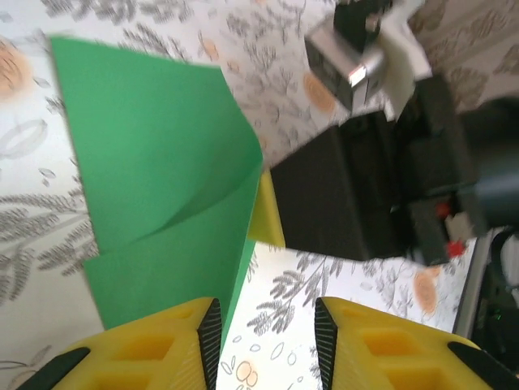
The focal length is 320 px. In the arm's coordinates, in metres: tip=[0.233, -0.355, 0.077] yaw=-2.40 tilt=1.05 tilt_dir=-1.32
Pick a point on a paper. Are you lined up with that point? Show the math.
Paper: at (154, 154)
Spot straight below the gripper: (177, 320)
Error right in the image ≈ -0.022 m
Error up in the image ≈ 0.075 m
Image right, in the arm's axes = (cos(yaw), sin(yaw)) = (cos(-2.40), sin(-2.40)) = (-0.737, -0.675)
Image up, in the arm's axes = (-sin(yaw), cos(yaw)) = (0.675, -0.737)
Move = error right × image right + error up × image up = -0.022 × (-0.737, -0.675) + 0.075 × (0.675, -0.737) = (0.067, -0.040) m
Target = tip + move = (0.233, -0.355) + (0.067, -0.040) = (0.300, -0.395) m
Length of the move = √(0.067² + (-0.040)²) = 0.078 m
Lined up (within 0.02 m)? 0.078 ≥ 0.02, so no
